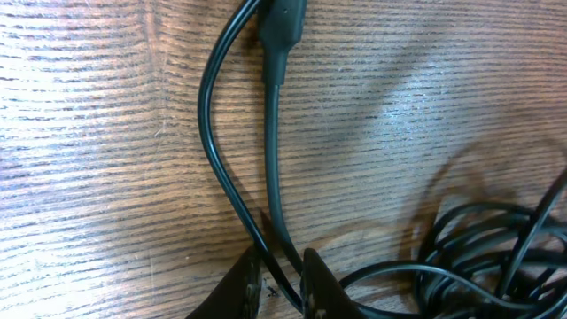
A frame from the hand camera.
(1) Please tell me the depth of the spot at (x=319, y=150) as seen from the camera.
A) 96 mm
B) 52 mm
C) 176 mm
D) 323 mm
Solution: A
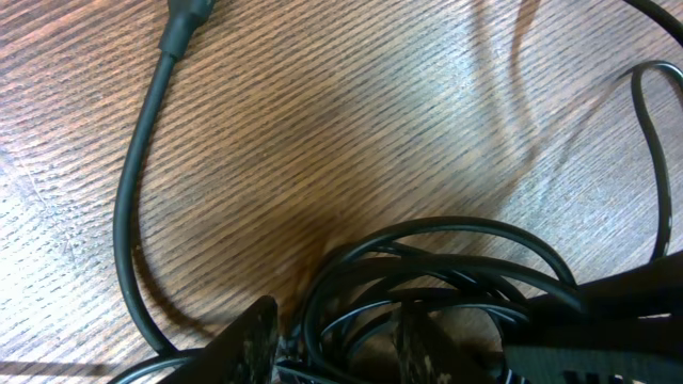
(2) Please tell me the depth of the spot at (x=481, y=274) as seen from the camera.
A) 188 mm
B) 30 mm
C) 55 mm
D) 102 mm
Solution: D
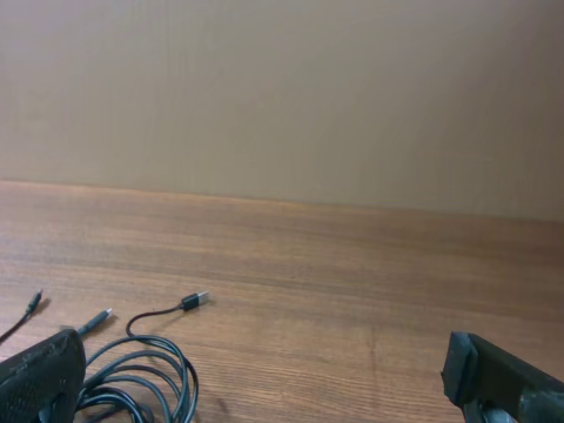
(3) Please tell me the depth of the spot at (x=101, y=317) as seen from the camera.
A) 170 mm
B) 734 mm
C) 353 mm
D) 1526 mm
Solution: C
